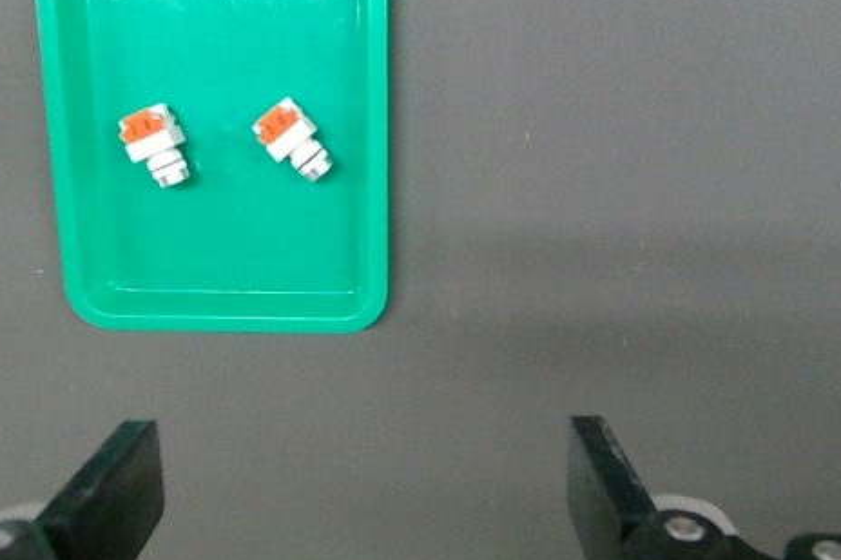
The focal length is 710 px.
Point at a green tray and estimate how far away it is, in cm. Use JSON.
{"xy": [211, 9], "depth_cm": 55.0}
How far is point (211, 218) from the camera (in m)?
0.58
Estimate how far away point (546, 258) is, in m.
0.59
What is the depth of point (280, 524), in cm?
64.4
